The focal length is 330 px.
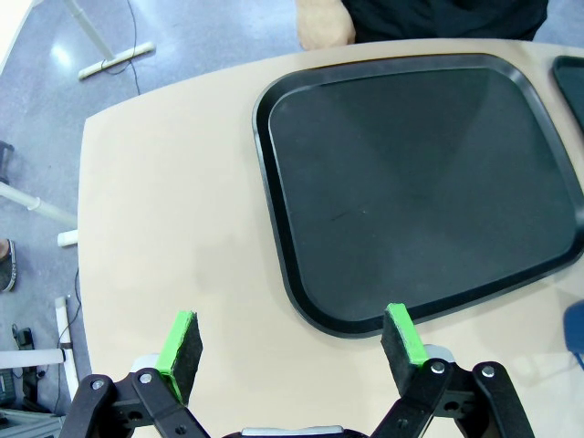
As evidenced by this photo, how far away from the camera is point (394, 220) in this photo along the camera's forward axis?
286mm

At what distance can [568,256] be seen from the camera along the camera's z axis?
25.6 cm

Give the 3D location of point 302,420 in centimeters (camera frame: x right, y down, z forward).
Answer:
(0.9, 16.9, 25.2)

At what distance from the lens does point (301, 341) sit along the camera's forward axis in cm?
27.0

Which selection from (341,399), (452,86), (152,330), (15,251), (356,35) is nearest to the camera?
(341,399)

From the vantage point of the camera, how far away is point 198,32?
147.9 cm

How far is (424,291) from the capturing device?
0.268 meters

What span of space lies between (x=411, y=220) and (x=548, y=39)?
2.039m

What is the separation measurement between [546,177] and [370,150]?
207mm

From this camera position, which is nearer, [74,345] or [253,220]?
[253,220]

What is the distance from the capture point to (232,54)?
141.1 centimetres

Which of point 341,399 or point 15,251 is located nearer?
point 341,399

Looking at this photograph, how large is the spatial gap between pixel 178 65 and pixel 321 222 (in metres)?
1.496

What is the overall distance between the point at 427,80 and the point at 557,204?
202 millimetres

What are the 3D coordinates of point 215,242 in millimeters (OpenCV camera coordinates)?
(-69, 16, 298)

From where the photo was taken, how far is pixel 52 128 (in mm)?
1434

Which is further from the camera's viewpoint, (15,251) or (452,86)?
(15,251)

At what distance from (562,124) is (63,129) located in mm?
1956

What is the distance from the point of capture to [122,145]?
0.334 m

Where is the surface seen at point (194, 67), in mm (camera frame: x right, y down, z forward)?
(-461, -746, 1411)

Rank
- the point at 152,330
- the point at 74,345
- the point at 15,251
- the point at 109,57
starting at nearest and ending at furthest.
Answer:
the point at 152,330 < the point at 74,345 < the point at 15,251 < the point at 109,57

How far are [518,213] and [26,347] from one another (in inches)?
69.87

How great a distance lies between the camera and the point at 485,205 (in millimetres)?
283
